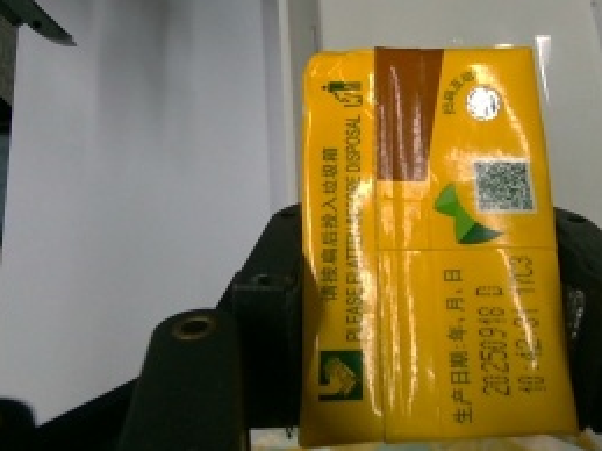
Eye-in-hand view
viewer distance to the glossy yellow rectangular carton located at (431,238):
7.9 centimeters
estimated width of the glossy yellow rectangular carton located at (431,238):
3.9 centimeters
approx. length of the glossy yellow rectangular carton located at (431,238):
6.1 centimeters
